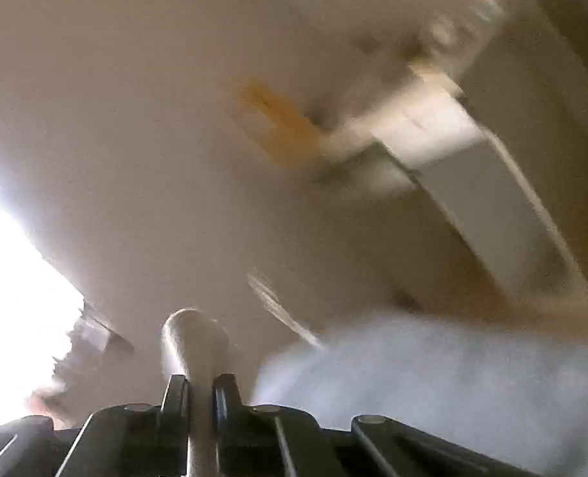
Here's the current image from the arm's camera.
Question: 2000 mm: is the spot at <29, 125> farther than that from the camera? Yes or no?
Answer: no

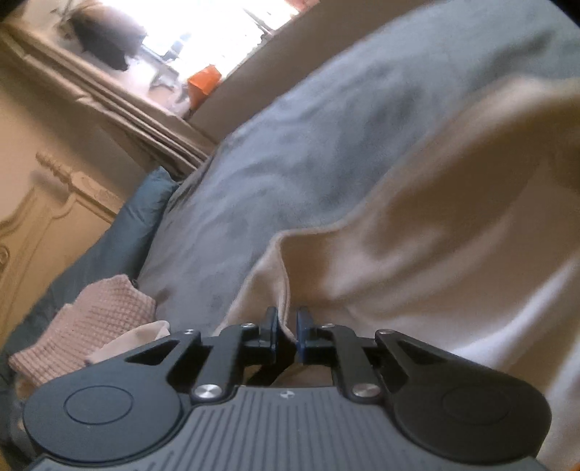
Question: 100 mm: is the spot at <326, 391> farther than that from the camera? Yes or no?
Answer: no

